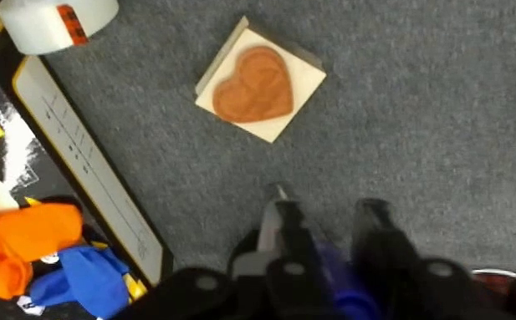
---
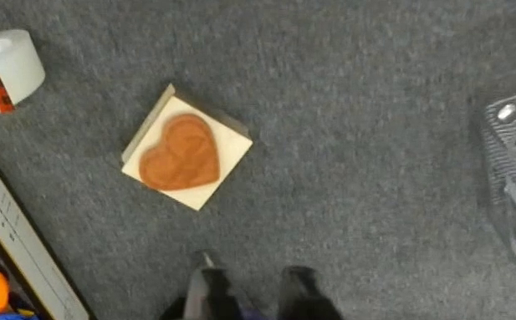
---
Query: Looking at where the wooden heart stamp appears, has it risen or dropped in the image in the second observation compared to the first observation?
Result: Dropped.
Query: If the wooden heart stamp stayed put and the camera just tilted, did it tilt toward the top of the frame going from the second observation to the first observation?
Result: No.
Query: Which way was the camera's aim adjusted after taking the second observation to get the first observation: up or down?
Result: Down.
